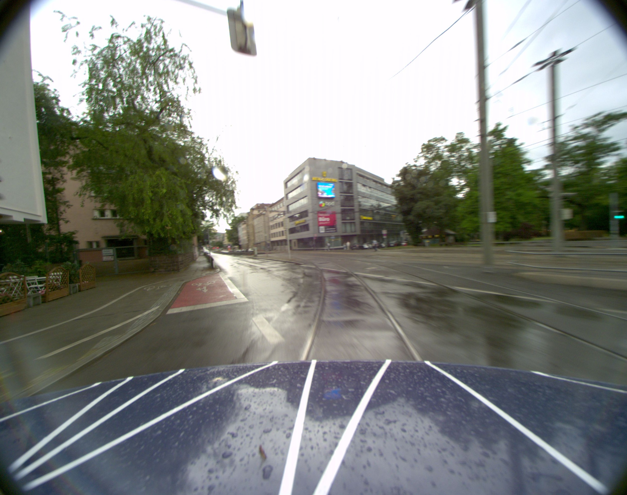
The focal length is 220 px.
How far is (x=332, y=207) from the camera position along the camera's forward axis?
47.7m

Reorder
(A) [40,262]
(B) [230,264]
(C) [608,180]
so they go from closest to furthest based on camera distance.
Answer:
(A) [40,262]
(B) [230,264]
(C) [608,180]

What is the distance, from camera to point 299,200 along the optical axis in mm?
51973

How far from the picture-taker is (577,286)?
6.99 meters

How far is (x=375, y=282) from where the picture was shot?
30.4 feet

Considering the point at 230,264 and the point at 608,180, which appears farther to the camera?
the point at 608,180

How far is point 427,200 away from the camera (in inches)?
1405

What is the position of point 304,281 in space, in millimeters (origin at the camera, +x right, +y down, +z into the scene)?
(-489, 1463, 10213)

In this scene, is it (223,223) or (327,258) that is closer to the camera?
(223,223)

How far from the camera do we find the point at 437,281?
892cm

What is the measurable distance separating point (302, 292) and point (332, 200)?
41.6 metres

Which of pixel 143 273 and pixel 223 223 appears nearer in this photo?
pixel 143 273

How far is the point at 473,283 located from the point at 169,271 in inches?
737

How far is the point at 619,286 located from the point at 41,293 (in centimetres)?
2053

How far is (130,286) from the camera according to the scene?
11397 millimetres

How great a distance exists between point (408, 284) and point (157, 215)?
49.2 ft

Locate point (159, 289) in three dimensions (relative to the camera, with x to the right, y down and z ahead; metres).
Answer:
(-6.86, 1.77, 9.74)

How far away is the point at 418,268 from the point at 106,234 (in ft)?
127

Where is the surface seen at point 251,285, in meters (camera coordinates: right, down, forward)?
(-2.88, 1.61, 10.07)

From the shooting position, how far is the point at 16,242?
1345 centimetres

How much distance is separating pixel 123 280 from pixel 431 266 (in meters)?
19.4

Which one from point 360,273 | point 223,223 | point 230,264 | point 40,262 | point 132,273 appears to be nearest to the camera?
point 360,273

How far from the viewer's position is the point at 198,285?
1085cm
